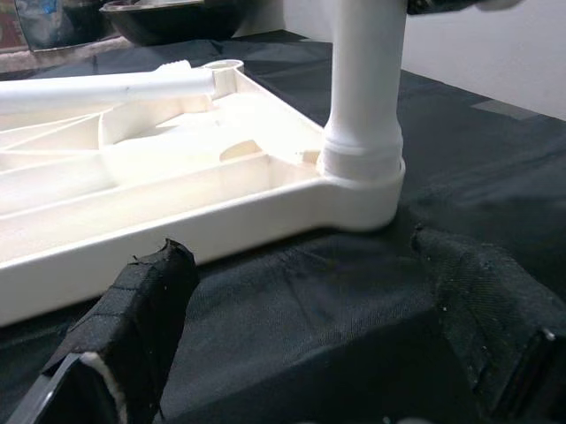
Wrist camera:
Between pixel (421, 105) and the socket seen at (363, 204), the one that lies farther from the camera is pixel (421, 105).
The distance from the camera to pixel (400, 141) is 207 millimeters.
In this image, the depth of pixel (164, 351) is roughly 78 millimeters.
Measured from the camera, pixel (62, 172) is 230 millimeters away.
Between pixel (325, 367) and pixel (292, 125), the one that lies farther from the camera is pixel (292, 125).
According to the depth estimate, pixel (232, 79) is 412 millimeters from the camera.
